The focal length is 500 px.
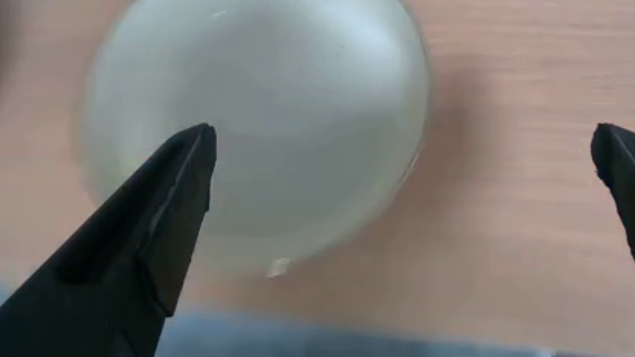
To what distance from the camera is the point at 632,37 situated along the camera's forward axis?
0.202m

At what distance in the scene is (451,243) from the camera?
0.199m

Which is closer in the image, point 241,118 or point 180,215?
point 180,215

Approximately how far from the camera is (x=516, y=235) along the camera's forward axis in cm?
19.3

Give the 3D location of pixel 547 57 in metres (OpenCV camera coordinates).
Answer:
(0.101, -0.053, 0.207)

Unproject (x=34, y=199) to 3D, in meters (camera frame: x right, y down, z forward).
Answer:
(-0.125, 0.009, 0.241)

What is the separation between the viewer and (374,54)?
21.9cm

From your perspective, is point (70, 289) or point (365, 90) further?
point (365, 90)

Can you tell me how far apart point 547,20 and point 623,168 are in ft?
0.443

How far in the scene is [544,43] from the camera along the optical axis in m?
0.209

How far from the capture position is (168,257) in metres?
0.098

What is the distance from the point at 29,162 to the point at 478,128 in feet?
0.670

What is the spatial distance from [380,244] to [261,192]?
0.055 m

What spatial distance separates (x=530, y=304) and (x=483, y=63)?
0.102 metres

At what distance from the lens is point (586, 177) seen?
19.2 cm

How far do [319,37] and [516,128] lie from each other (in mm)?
94

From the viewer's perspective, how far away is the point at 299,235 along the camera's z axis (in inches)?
8.16

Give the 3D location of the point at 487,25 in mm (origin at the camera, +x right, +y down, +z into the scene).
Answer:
(77, -69, 216)

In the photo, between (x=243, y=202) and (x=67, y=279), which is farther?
(x=243, y=202)

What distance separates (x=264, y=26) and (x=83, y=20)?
0.099 metres

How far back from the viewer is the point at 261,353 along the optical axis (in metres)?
0.213
